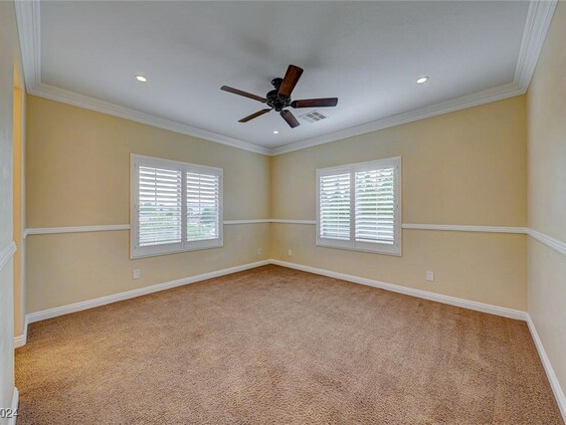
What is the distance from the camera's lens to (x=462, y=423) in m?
1.51

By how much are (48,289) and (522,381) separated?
463 centimetres

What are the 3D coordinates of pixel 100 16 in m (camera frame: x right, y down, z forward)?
(-1.36, -1.46, 1.85)

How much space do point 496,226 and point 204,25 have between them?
12.2 ft

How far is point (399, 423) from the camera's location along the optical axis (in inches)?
59.1

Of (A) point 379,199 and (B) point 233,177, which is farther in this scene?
(B) point 233,177

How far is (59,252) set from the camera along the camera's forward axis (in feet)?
9.69

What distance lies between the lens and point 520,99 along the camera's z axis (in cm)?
287

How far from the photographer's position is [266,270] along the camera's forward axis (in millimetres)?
5122

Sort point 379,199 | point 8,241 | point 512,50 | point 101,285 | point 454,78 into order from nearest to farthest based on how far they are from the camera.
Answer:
point 8,241 → point 512,50 → point 454,78 → point 101,285 → point 379,199

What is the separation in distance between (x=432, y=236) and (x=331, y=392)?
264cm

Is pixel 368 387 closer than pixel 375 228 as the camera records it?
Yes

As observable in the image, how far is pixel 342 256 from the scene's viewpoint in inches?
176

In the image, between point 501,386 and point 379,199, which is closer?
point 501,386

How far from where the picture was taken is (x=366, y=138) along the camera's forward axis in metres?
4.16

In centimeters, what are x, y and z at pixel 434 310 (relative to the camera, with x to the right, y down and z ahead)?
(189, 122, 315)

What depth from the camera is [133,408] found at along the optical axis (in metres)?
1.60

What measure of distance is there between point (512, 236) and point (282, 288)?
3.04 meters

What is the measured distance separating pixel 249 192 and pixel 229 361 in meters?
3.61

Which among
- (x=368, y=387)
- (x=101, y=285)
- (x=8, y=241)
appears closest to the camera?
(x=8, y=241)

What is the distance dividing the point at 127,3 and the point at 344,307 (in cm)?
361

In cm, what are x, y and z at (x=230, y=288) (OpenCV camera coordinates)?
(-85, 121, 399)

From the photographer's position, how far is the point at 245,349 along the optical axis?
2.27 meters
